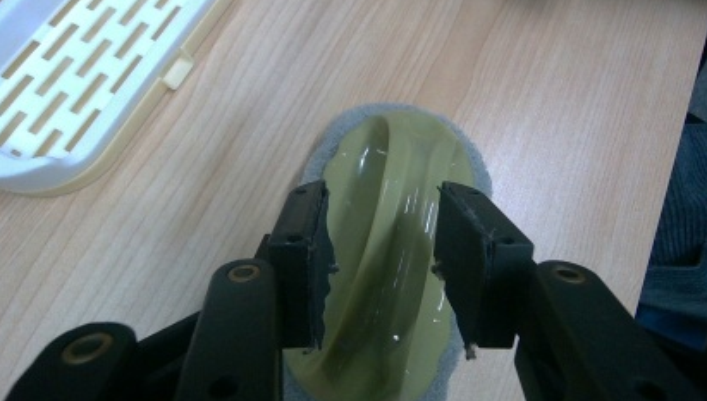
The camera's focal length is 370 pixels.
Input: With the olive-green scrubber at (389, 253) as zero, what's the depth of the spot at (160, 50) (meters)? Answer in JSON.
Output: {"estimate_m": 0.047}
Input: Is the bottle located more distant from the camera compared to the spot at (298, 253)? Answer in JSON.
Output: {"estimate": null}
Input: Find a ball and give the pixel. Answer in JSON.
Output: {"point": null}
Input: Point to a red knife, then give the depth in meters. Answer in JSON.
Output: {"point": null, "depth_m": null}
Input: How much distance separates the camera from the spot at (656, 104) (meters)? Answer in JSON.
Output: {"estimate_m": 0.205}
